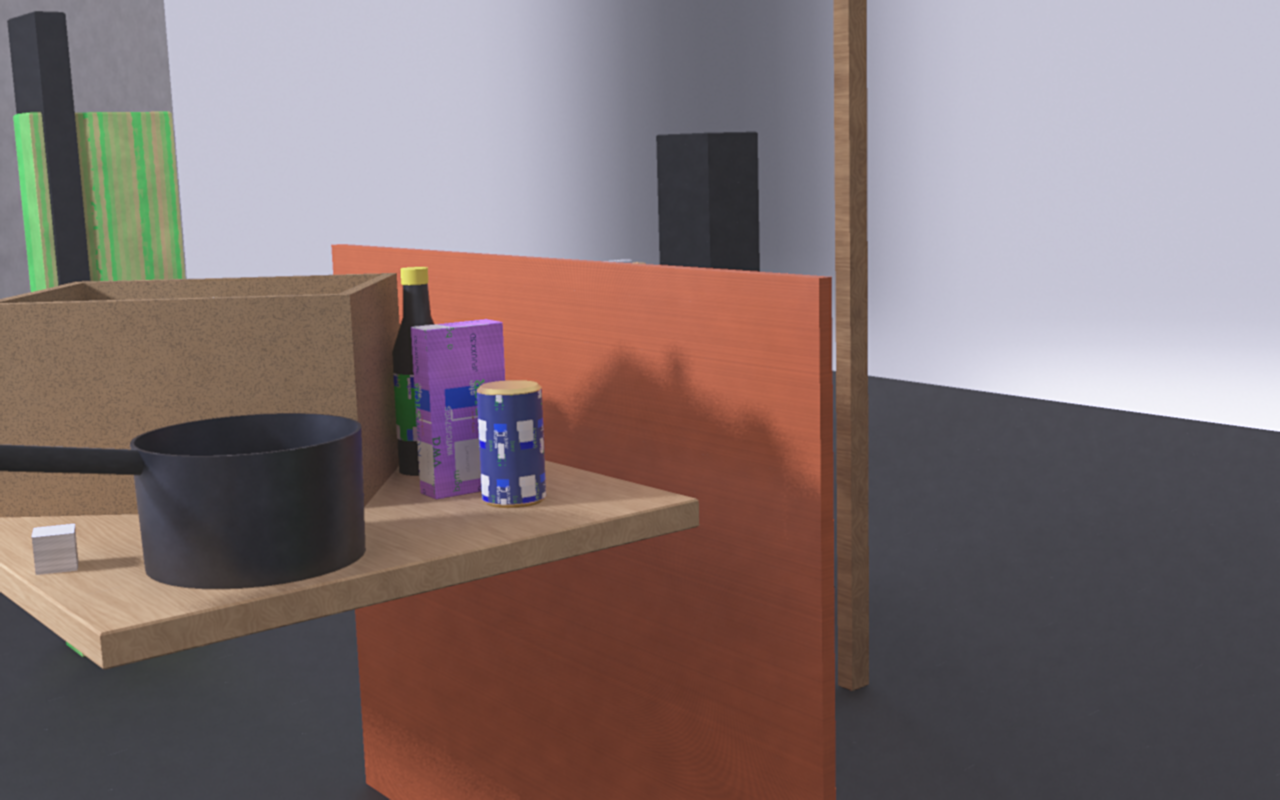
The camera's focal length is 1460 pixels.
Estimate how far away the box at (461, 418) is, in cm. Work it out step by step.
Physical span ≈ 18.0 cm
Edges: (456, 323), (466, 493)
Span in the image = √((466 − 456)² + (493 − 323)²) = 170 px
Distance = focal length × physical span ÷ span in the image = 1460 × 18.0 ÷ 170 = 154.6 cm
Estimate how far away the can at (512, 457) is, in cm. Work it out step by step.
Physical span ≈ 12.8 cm
Edges: (508, 381), (515, 507)
Span in the image = √((515 − 508)² + (507 − 381)²) = 126 px
Distance = focal length × physical span ÷ span in the image = 1460 × 12.8 ÷ 126 = 148.3 cm
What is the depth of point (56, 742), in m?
2.809
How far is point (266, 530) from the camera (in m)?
1.225
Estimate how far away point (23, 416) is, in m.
1.486
